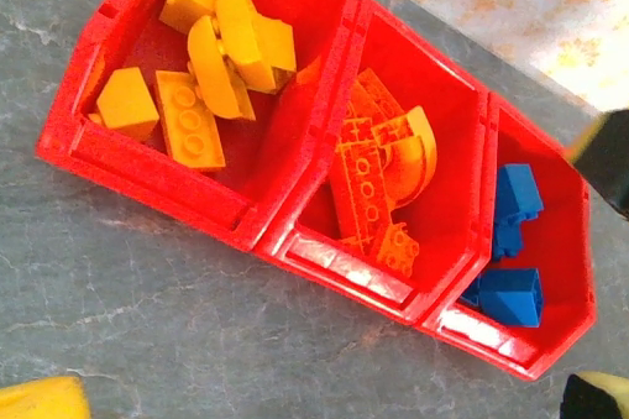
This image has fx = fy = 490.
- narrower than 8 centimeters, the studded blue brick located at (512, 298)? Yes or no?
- Yes
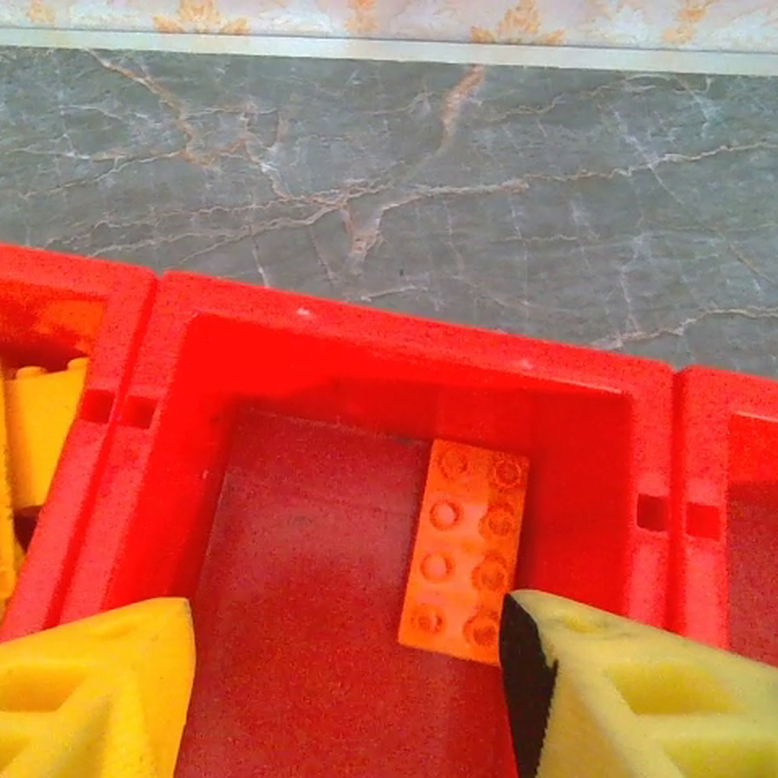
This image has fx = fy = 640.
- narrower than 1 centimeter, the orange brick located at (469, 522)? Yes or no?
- No
